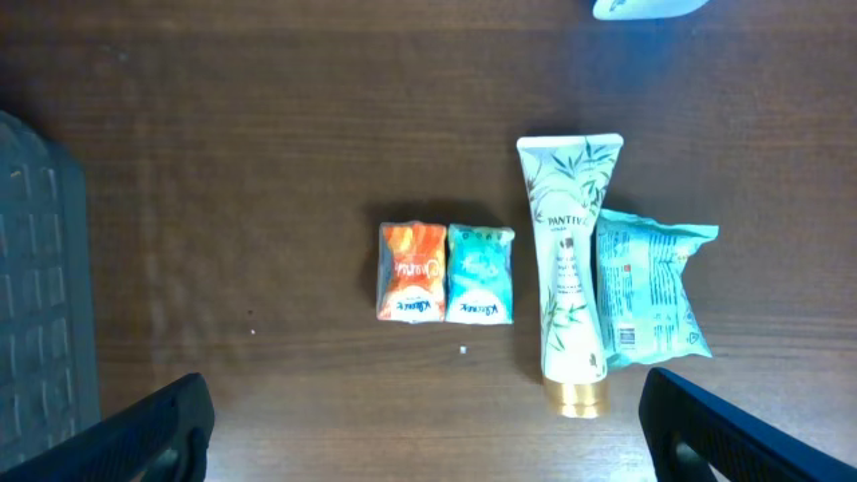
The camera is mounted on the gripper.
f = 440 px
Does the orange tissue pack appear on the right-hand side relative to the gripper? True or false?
False
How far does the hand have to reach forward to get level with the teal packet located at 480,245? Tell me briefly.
The teal packet located at 480,245: 22.0 centimeters.
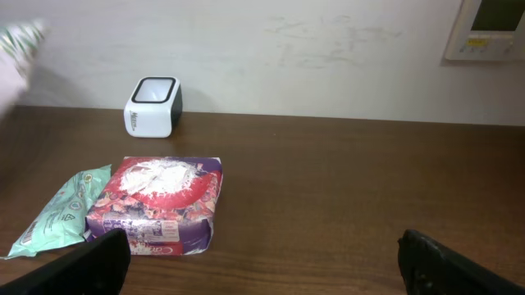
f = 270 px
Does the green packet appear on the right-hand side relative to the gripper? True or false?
False
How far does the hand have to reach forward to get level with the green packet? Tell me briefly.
The green packet: 13.8 centimeters.
